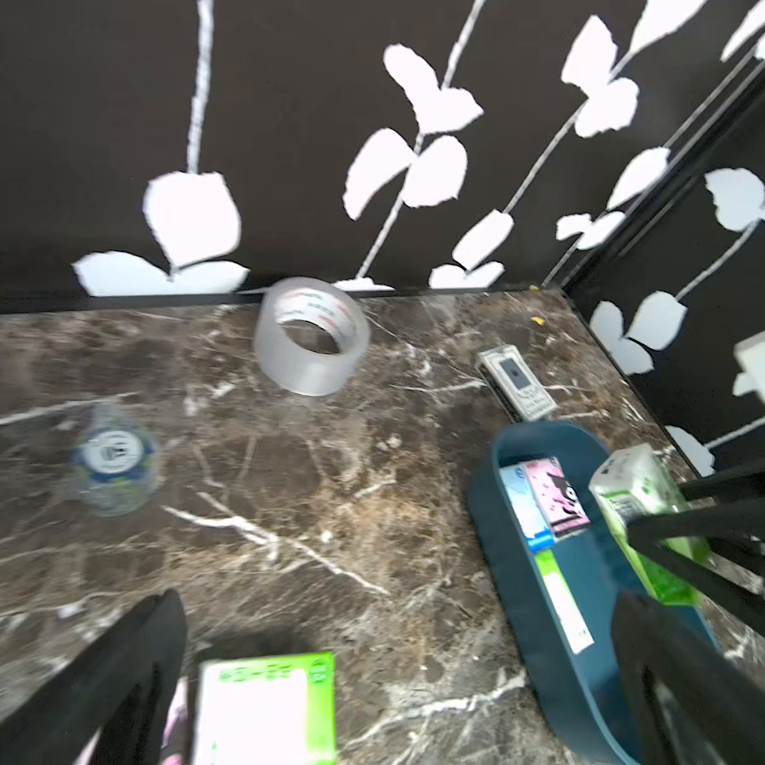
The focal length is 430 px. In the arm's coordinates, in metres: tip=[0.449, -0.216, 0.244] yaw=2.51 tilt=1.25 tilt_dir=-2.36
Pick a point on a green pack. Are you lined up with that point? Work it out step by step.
Green pack: pixel (267, 709)
Going straight down, the gripper lands at: (243, 720)
Error right in the picture ~ 0.012 m
Error up in the picture ~ 0.005 m
Picture right, in the arm's axes = (cos(yaw), sin(yaw)) = (cos(2.51), sin(2.51)) = (-0.807, 0.590)
Picture up, in the arm's axes = (-sin(yaw), cos(yaw)) = (-0.590, -0.807)
Move = error right * picture right + error up * picture up = 0.012 * (-0.807, 0.590) + 0.005 * (-0.590, -0.807) = (-0.013, 0.003) m
Goal = tip + move = (0.449, -0.216) + (-0.013, 0.003) = (0.436, -0.213) m
Distance to move = sqrt((-0.013)**2 + 0.003**2) = 0.013 m
Lined up (within 0.02 m)? 0.013 < 0.02, so yes
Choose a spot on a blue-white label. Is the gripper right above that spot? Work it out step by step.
Blue-white label: pixel (112, 456)
Going straight down, the gripper lands at: (243, 720)
Error right in the picture ~ -0.106 m
Error up in the picture ~ 0.107 m
Picture right, in the arm's axes = (cos(yaw), sin(yaw)) = (cos(2.51), sin(2.51)) = (-0.807, 0.590)
Picture up, in the arm's axes = (-sin(yaw), cos(yaw)) = (-0.590, -0.807)
Move = error right * picture right + error up * picture up = -0.106 * (-0.807, 0.590) + 0.107 * (-0.590, -0.807) = (0.022, -0.149) m
Goal = tip + move = (0.449, -0.216) + (0.022, -0.149) = (0.471, -0.365) m
Distance to move = sqrt(0.022**2 + (-0.149)**2) = 0.151 m
Lined up (within 0.02 m)? 0.151 >= 0.02, so no
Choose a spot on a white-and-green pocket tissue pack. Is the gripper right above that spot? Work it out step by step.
White-and-green pocket tissue pack: pixel (638, 490)
Going straight down, the gripper lands at: (243, 720)
Error right in the picture ~ 0.165 m
Error up in the picture ~ 0.090 m
Picture right, in the arm's axes = (cos(yaw), sin(yaw)) = (cos(2.51), sin(2.51)) = (-0.807, 0.590)
Picture up, in the arm's axes = (-sin(yaw), cos(yaw)) = (-0.590, -0.807)
Move = error right * picture right + error up * picture up = 0.165 * (-0.807, 0.590) + 0.090 * (-0.590, -0.807) = (-0.186, 0.025) m
Goal = tip + move = (0.449, -0.216) + (-0.186, 0.025) = (0.263, -0.191) m
Distance to move = sqrt((-0.186)**2 + 0.025**2) = 0.188 m
Lined up (within 0.02 m)? 0.188 >= 0.02, so no
